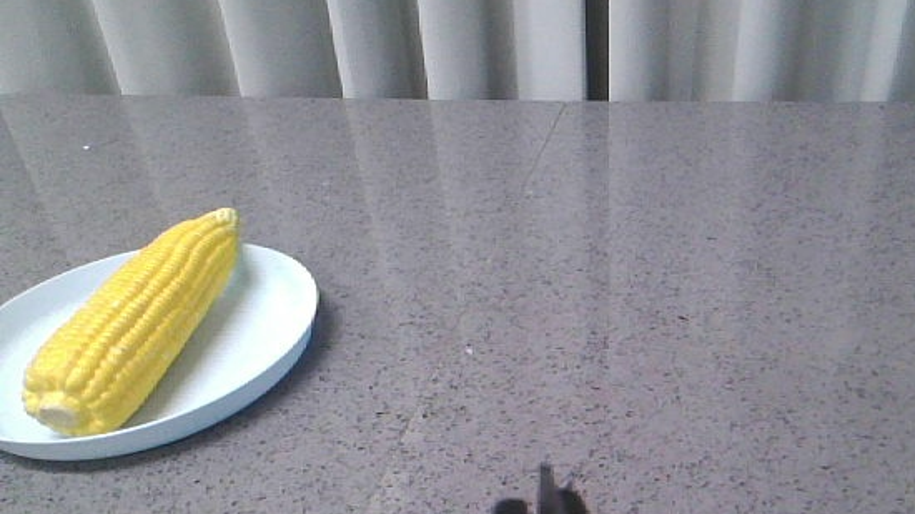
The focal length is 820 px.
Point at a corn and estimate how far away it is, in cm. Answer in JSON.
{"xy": [93, 371], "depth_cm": 36.4}
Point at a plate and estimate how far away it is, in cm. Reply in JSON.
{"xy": [253, 333], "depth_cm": 45.0}
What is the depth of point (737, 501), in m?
0.33
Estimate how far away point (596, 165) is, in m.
0.63
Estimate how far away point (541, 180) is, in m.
0.61
